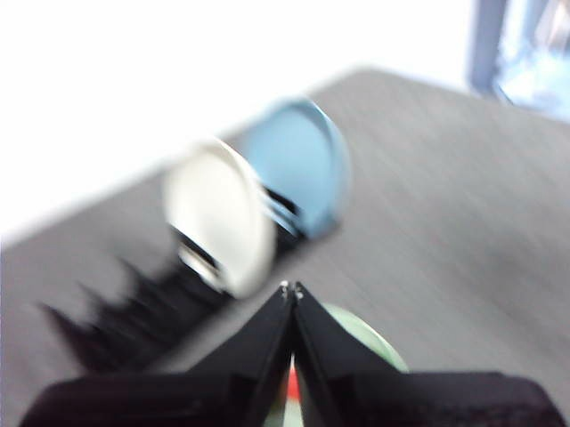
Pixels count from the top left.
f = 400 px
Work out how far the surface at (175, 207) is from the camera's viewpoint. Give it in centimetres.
59.7 cm.

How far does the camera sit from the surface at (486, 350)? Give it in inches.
Depth: 18.3 in.

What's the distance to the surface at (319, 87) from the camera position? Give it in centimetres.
About 104.6 cm from the camera.

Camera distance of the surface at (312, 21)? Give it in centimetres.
Approximately 96.8 cm.

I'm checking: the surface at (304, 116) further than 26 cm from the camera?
yes

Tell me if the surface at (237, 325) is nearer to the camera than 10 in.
no

